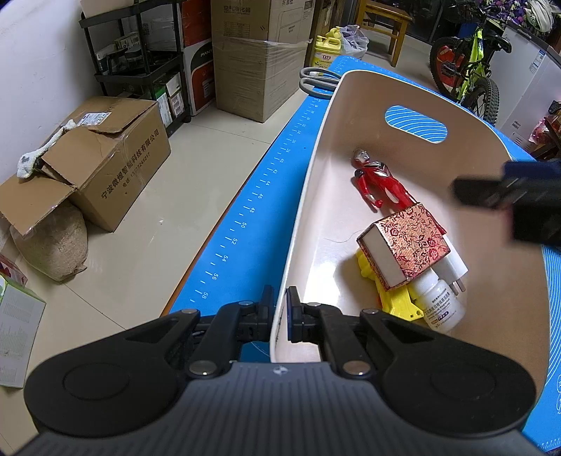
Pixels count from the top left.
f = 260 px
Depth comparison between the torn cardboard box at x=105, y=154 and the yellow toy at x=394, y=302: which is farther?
the torn cardboard box
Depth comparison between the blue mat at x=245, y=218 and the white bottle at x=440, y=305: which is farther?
the blue mat
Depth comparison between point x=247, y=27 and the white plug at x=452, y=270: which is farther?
point x=247, y=27
